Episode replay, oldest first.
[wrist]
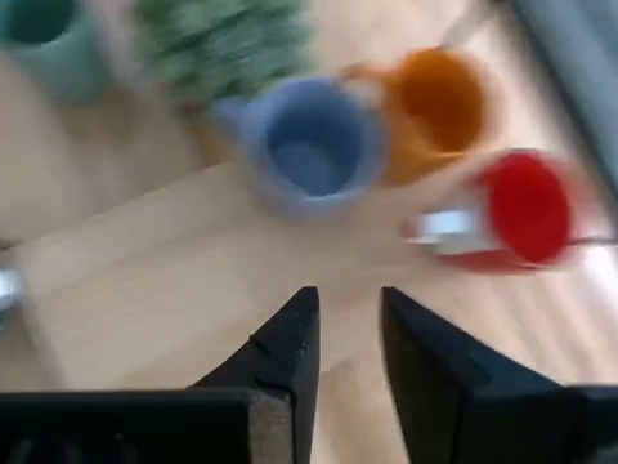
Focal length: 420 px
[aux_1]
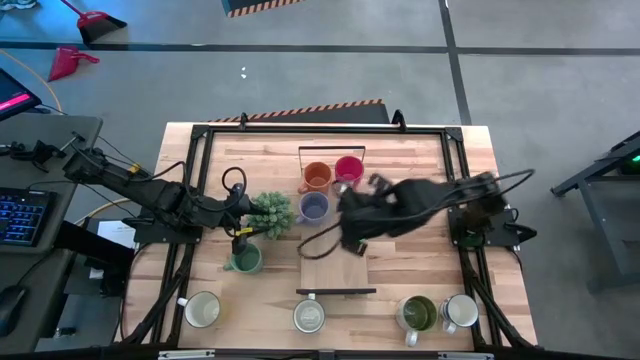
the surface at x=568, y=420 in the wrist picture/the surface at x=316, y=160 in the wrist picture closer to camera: the surface at x=568, y=420 in the wrist picture
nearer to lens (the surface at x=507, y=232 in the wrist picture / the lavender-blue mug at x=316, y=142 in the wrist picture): the surface at x=507, y=232 in the wrist picture
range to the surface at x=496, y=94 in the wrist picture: 48.0 cm
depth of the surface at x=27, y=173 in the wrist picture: 38.2 cm
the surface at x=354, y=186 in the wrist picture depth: 27.7 cm
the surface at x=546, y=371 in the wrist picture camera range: 42.3 cm
